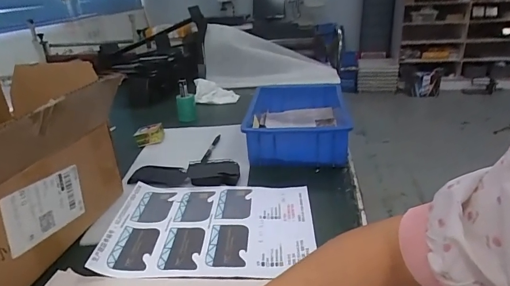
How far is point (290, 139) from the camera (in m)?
0.774
